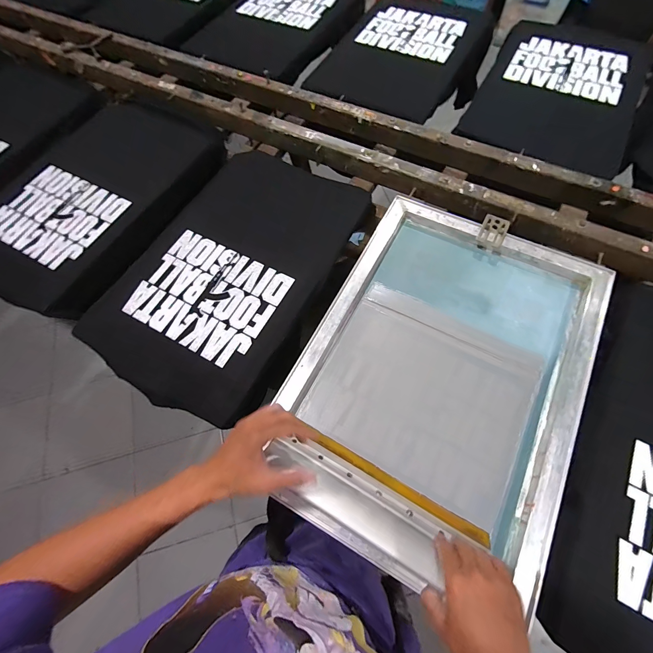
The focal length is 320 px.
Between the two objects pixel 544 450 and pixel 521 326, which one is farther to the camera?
pixel 521 326

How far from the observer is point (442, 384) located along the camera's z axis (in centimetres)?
58.5

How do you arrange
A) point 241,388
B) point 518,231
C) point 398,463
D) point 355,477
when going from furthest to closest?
point 518,231 → point 241,388 → point 398,463 → point 355,477

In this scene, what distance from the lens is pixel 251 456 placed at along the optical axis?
1.260 ft

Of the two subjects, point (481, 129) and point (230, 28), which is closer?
point (481, 129)

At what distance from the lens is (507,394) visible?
0.576 meters

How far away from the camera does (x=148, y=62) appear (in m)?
1.057

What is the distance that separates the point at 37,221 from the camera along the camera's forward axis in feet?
2.621

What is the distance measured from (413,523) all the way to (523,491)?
19.8 cm

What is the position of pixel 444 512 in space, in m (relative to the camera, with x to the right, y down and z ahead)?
(0.181, 0.287, 0.492)

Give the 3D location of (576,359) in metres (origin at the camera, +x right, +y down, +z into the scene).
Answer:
(0.447, 0.059, 0.571)

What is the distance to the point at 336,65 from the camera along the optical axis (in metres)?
1.050

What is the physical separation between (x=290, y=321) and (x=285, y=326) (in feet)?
0.050

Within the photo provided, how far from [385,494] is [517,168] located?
772mm

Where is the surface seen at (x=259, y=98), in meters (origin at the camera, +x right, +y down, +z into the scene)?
(-0.206, -0.697, 0.976)

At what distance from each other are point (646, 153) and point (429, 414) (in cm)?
107.2

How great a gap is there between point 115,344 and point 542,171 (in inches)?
39.59

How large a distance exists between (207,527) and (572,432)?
137.3 centimetres

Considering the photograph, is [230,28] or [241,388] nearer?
[241,388]

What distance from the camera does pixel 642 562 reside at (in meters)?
0.463

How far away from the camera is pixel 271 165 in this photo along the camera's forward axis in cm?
89.7

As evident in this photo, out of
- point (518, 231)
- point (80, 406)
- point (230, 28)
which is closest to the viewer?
point (518, 231)

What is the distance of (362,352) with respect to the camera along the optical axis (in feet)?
2.031
